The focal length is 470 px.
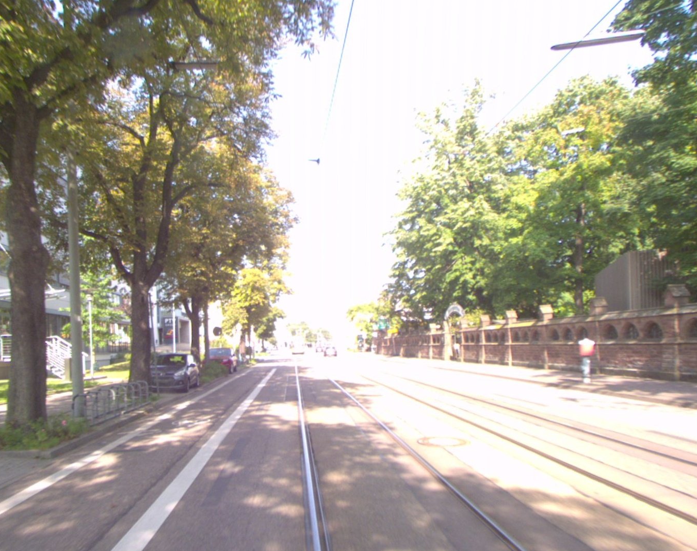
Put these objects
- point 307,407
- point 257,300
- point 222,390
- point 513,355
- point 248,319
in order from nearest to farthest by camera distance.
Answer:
point 307,407
point 222,390
point 513,355
point 257,300
point 248,319

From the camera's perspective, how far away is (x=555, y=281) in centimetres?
2980

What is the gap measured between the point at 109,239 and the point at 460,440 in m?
10.7

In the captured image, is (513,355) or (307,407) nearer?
(307,407)

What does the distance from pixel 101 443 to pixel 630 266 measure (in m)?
19.3

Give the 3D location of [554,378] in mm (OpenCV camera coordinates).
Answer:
(7358, 3877, 18013)

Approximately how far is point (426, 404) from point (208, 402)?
6453mm

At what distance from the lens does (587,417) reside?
9979 mm

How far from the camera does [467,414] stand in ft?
33.9

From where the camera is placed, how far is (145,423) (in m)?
10.1

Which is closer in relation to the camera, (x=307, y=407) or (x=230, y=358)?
(x=307, y=407)

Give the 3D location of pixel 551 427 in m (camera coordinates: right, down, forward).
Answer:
(3.61, 2.80, 8.82)

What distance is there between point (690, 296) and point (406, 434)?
37.2ft

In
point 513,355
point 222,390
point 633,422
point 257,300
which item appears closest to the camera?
point 633,422

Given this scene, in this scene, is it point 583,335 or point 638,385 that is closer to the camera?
point 638,385

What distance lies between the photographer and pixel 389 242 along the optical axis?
186 feet

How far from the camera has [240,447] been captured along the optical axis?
7194 mm

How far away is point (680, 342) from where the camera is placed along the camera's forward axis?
14.9 metres

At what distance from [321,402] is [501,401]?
4733 millimetres

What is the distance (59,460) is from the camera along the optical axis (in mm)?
6563

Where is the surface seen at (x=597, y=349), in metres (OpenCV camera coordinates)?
(8.90, 2.81, 18.46)

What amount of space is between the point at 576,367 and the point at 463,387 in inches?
232

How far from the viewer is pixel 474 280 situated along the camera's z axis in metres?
36.1
